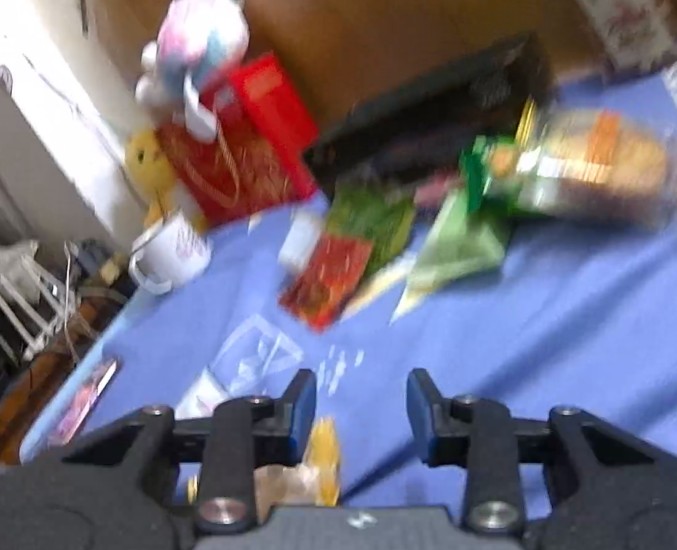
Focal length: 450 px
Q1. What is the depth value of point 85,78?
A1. 787 millimeters or so.

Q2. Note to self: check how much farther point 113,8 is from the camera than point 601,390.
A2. I'd say 492 millimeters.

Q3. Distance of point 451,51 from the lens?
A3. About 495 millimeters.

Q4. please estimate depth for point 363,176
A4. I'd say 360 millimeters.

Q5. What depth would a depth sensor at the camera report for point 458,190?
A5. 294 millimeters or so.

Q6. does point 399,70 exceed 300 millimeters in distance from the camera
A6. Yes.

